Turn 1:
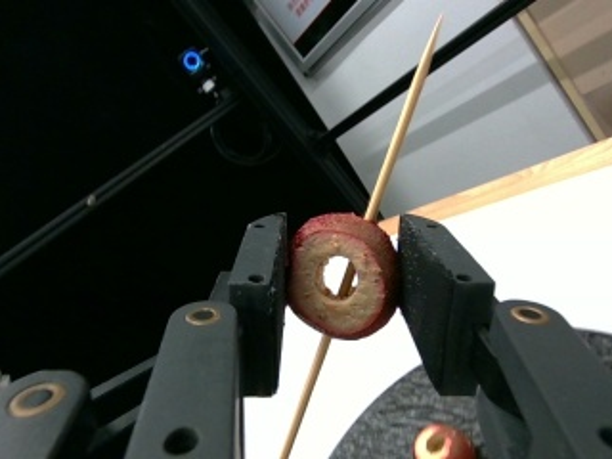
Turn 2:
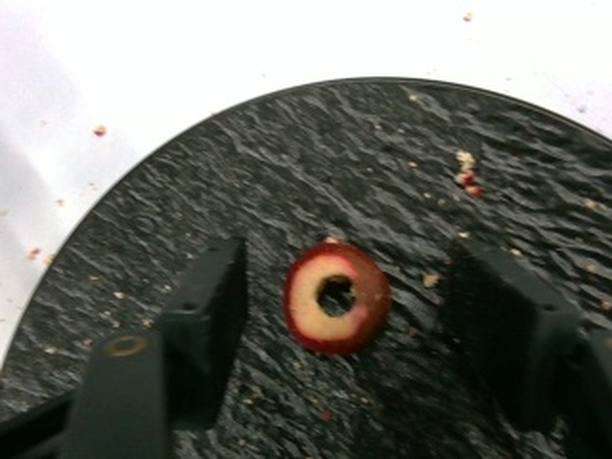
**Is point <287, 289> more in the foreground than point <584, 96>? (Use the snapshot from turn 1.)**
Yes

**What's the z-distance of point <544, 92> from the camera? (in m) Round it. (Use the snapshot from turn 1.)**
Approximately 1.3 meters.

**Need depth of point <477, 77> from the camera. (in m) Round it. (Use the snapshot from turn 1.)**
Roughly 1.3 meters.

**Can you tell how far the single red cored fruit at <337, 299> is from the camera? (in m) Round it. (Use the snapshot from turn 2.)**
Depth: 0.1 meters.

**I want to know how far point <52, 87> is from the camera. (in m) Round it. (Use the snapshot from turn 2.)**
That's 0.2 meters.

